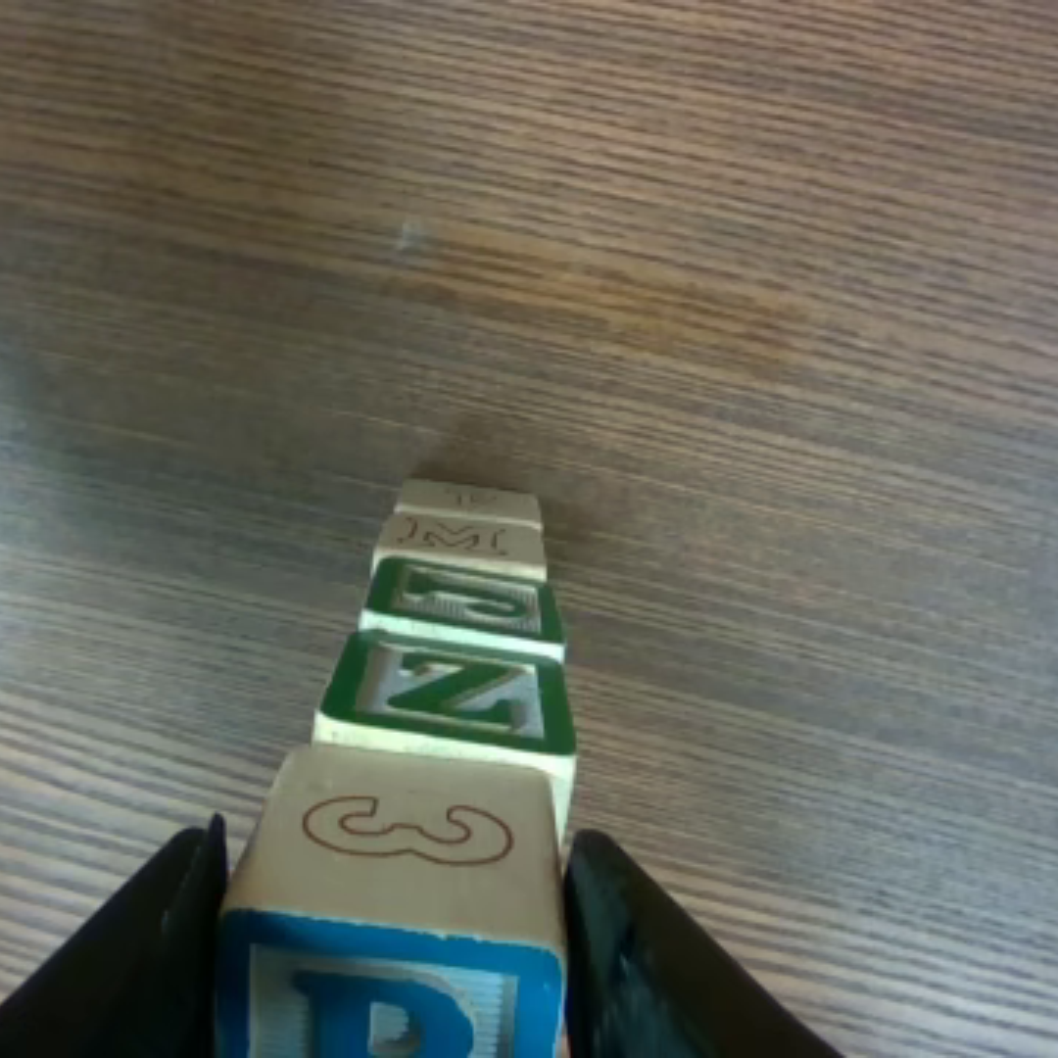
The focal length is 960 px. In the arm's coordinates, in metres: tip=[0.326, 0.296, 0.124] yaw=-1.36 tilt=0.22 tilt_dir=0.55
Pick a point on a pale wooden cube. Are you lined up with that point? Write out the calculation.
Pale wooden cube: pixel (392, 915)
Spot straight below the gripper: (391, 877)
Gap right in the picture ≈ 0.001 m
Gap up in the picture ≈ 0.005 m (as if seen from straight overhead; perspective puts the point's pixel below the landing spot)
Picture right, in the arm's axes = (cos(yaw), sin(yaw)) = (cos(-1.36), sin(-1.36)) = (0.209, -0.978)
Picture up, in the arm's axes = (-sin(yaw), cos(yaw)) = (0.978, 0.209)
Move = gap right × picture right + gap up × picture up = 0.001 × (0.209, -0.978) + 0.005 × (0.978, 0.209) = (0.005, 0.000) m
Target = tip + move = (0.326, 0.296) + (0.005, 0.000) = (0.331, 0.296) m
Length of the move = √(0.005² + 0.000²) = 0.005 m
Lined up (within 0.02 m)? 0.005 < 0.02, so yes
